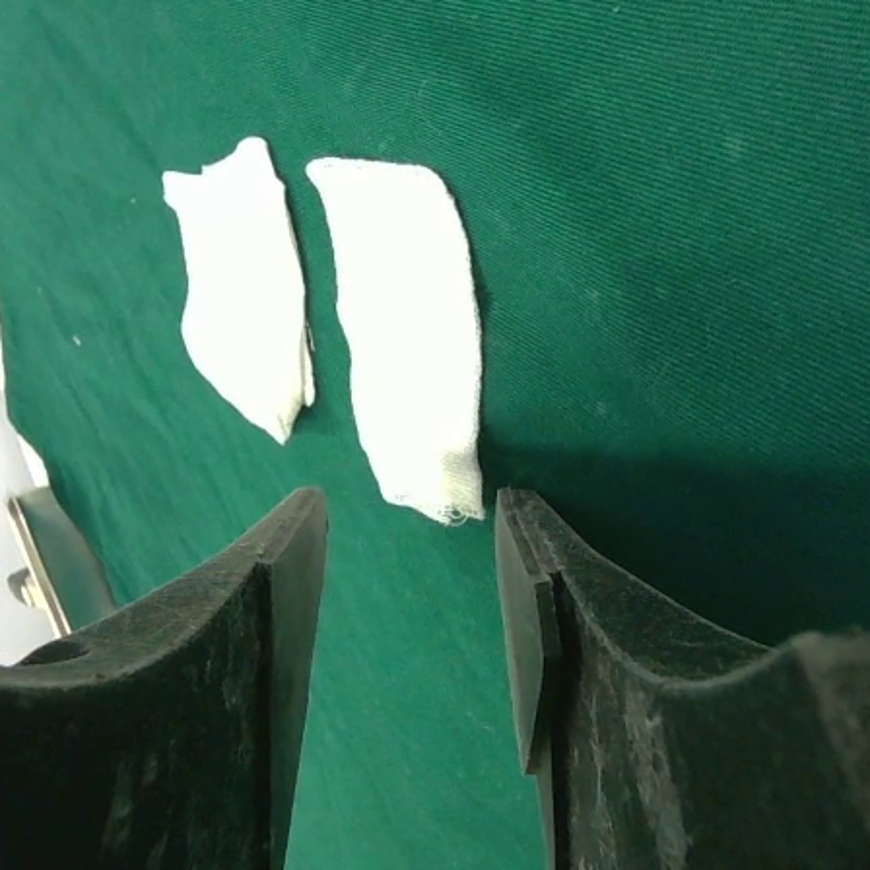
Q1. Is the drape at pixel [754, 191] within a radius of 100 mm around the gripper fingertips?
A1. yes

